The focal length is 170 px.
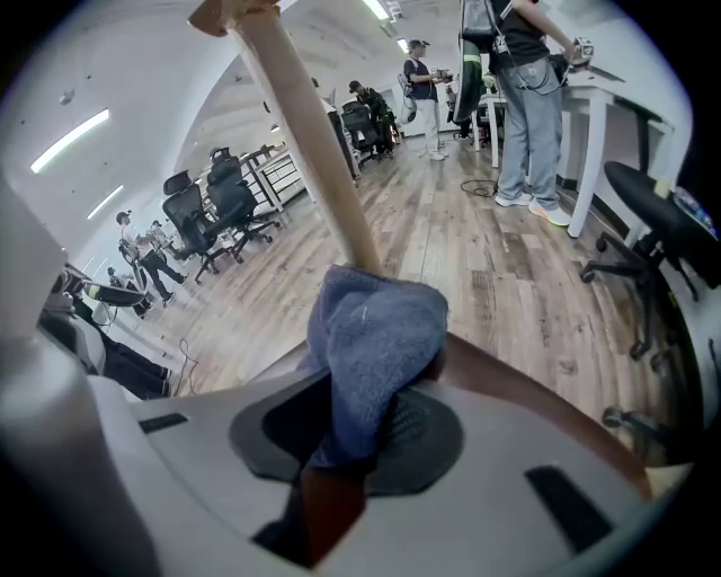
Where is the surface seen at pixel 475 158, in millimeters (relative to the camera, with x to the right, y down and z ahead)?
(1556, -1664, 1559)

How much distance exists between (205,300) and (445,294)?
1931 mm

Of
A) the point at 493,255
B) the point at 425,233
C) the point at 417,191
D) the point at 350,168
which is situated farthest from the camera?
the point at 350,168

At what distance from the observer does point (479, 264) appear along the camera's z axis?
2.055 ft

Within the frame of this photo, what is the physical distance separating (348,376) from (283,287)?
1019 millimetres

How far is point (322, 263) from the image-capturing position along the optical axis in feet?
3.382

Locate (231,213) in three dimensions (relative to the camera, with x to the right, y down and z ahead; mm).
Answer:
(-1129, -708, 1311)

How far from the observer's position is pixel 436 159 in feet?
6.057

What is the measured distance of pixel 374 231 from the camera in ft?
3.471

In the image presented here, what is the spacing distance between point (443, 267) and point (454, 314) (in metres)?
0.239

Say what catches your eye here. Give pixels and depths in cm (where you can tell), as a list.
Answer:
- distance (519,78)
- cloth (377,339): 8.7 cm
- backrest post (311,124)

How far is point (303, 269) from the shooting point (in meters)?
1.055

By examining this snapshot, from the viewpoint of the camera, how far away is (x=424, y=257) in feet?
2.501

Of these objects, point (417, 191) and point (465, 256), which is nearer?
point (465, 256)

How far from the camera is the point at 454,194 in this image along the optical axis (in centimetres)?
107.0

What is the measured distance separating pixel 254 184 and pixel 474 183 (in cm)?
299.0

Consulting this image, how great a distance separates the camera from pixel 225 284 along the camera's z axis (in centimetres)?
138.4

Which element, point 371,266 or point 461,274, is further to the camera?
point 461,274
